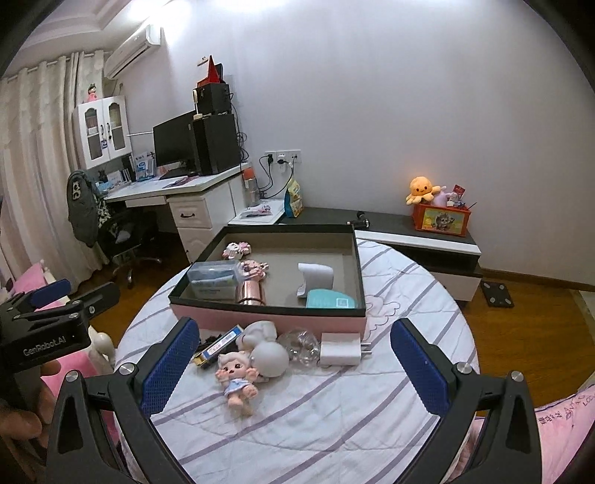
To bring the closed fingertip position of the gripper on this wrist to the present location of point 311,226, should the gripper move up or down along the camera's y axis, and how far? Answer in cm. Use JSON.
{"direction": "up", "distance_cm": 9.5}

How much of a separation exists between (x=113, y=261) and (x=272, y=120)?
209.4 centimetres

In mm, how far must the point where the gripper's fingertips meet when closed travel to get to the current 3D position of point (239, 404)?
142

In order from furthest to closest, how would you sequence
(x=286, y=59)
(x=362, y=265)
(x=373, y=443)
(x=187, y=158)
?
(x=187, y=158)
(x=286, y=59)
(x=362, y=265)
(x=373, y=443)

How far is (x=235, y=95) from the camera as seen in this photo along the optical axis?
1249mm

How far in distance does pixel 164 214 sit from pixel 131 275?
78.2 cm

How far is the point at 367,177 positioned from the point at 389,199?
0.191m

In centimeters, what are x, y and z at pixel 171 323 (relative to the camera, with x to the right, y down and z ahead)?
(-19.7, 11.1, 32.5)

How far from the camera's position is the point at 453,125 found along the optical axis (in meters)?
0.926

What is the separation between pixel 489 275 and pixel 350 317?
67.81 inches

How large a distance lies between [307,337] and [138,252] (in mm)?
2096

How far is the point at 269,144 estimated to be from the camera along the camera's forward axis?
4.537 feet

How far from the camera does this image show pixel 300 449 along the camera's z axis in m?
0.167

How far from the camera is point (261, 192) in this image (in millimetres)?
1574

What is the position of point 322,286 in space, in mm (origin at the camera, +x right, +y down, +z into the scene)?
(43, 45, 334)

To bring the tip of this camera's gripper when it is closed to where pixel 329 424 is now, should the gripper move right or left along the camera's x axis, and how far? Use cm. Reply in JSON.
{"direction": "right", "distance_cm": 3.7}

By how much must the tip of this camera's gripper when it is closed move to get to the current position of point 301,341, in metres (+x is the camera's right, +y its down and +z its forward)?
(0.009, 0.063, 0.127)

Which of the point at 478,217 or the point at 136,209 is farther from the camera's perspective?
the point at 136,209

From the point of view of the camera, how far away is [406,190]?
124.7 centimetres

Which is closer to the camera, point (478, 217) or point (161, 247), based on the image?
point (478, 217)

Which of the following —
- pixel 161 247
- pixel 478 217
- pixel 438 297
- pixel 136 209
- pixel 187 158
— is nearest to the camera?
pixel 438 297

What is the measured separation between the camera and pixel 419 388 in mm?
70

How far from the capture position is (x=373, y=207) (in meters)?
1.379

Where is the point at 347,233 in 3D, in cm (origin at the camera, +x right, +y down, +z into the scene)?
(10.9, -4.4, 45.0)

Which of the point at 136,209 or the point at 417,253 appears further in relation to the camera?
the point at 136,209

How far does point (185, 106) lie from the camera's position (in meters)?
1.393

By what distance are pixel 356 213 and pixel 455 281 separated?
28.66 inches
